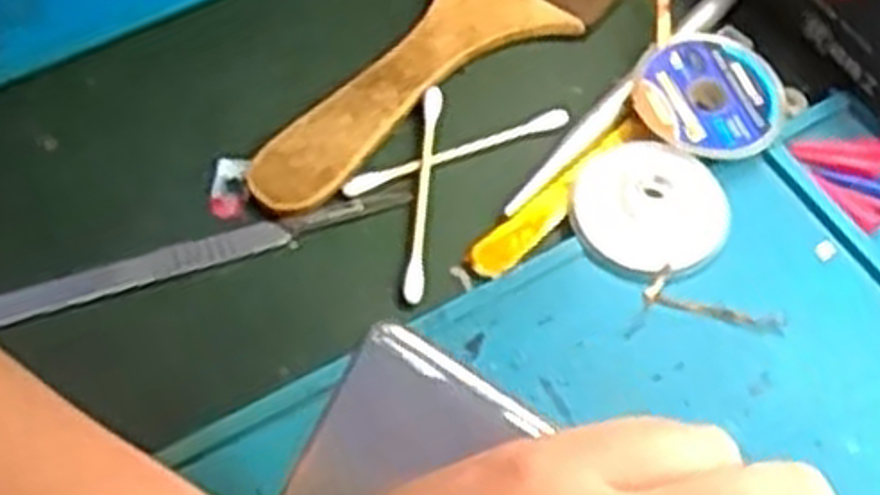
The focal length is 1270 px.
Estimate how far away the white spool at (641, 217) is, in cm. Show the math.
Edge pixels: (569, 209), (731, 209)
Physical size: about 4.5 cm
Apparent size = 731 - 569 = 162 px
Depth = focal length * physical size / apparent size = 1270 * 4.5 / 162 = 35.3 cm
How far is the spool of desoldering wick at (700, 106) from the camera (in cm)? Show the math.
Edge pixels: (632, 95), (784, 95)
Physical size: about 4.6 cm
Apparent size = 784 - 632 = 152 px
Depth = focal length * physical size / apparent size = 1270 * 4.6 / 152 = 38.4 cm
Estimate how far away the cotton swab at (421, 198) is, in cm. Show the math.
Edge pixels: (432, 85), (410, 311)
Physical size: about 6.4 cm
Apparent size = sqrt((432 - 410)^2 + (311 - 85)^2) = 227 px
Depth = focal length * physical size / apparent size = 1270 * 6.4 / 227 = 35.8 cm
